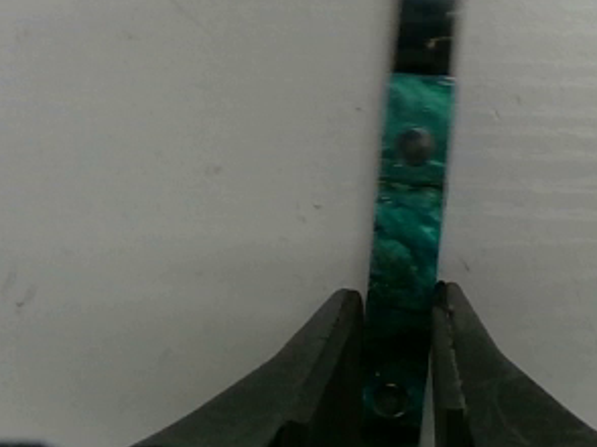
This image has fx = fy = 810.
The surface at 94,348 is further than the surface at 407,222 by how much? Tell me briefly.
Roughly 2.2 centimetres.
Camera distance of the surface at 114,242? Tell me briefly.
Roughly 16.4 centimetres from the viewpoint.
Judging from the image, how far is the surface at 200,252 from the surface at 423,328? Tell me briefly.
They're about 4.6 centimetres apart.
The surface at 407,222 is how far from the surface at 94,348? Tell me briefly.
I'd say 6.9 centimetres.
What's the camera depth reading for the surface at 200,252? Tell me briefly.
Estimated at 16.0 centimetres.
